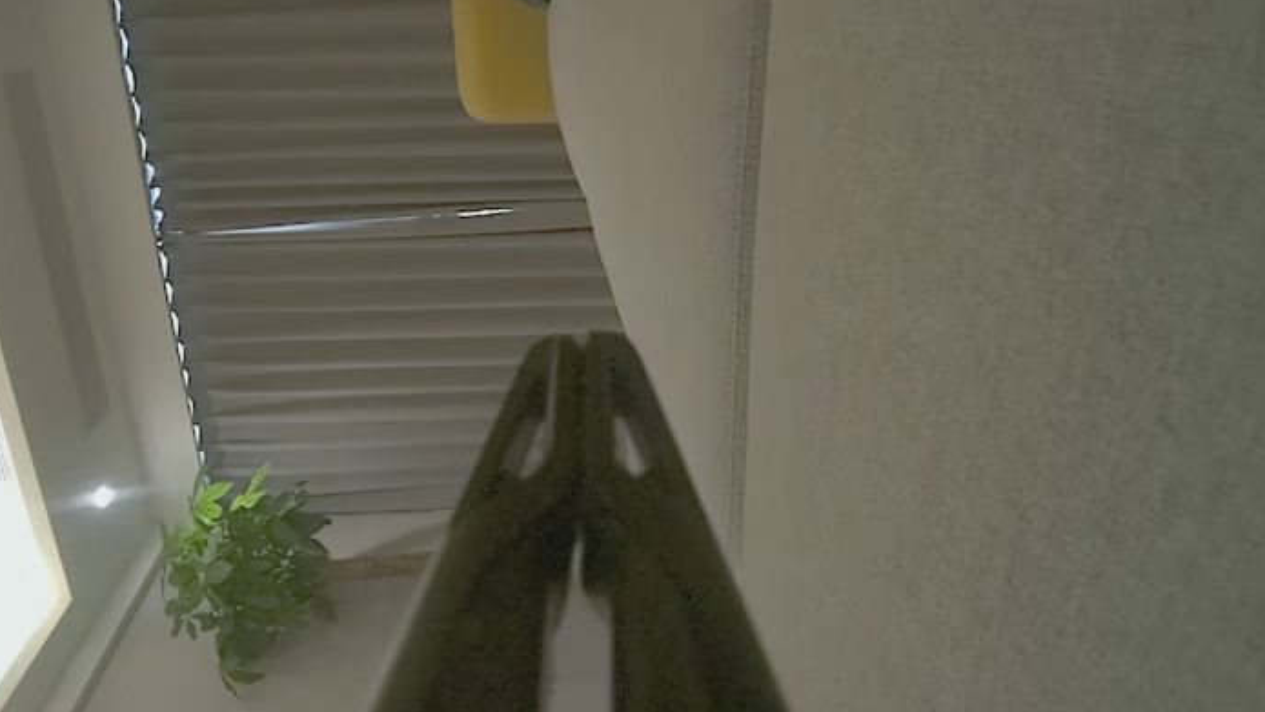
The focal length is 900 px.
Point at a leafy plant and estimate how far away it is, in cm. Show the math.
Position in the image: (244, 552)
Endpoints: (192, 502), (297, 629)
Size in pixels = √((297 − 192)² + (629 − 502)²) = 165 px
True size ≈ 65.8 cm
Distance = focal length × true size ÷ size in pixels = 900 × 65.8 ÷ 165 = 358.9 cm
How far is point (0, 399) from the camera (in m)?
2.96
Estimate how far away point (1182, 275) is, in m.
0.15
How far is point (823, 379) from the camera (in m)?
0.31
